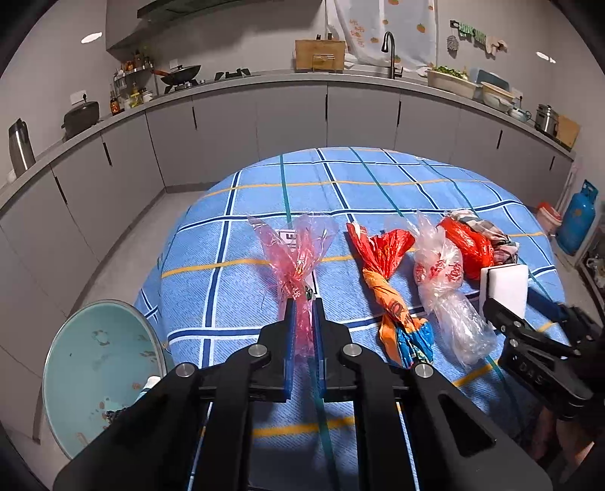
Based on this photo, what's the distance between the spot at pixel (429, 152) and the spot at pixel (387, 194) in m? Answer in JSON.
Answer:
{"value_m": 1.25}
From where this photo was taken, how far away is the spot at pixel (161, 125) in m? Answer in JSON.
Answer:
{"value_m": 1.22}
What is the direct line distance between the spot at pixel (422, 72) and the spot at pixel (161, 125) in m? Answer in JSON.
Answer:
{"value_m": 2.02}
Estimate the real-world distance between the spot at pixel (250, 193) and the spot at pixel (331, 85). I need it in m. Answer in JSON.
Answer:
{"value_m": 1.12}
